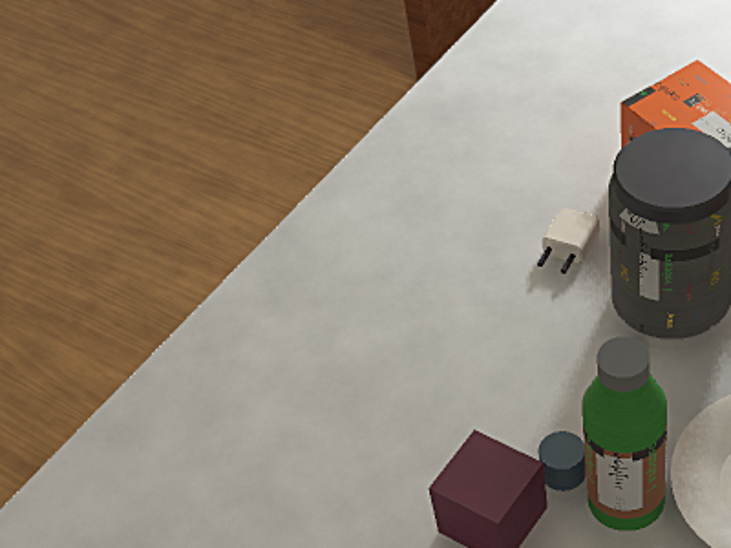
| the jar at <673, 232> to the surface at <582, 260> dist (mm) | 146 |
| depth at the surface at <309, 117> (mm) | 2349 |
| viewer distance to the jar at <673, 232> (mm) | 859 |
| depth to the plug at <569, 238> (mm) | 997 |
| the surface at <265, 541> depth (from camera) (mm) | 883 |
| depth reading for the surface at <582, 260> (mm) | 999 |
